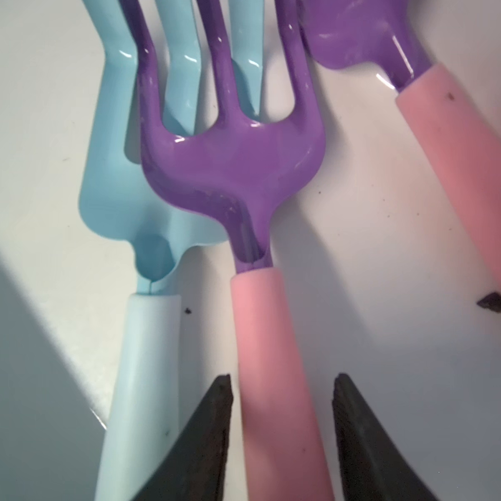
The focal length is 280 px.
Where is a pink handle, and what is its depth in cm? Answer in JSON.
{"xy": [283, 447], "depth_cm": 7.7}
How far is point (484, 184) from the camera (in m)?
0.103
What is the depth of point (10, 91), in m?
0.124
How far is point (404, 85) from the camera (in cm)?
11.5
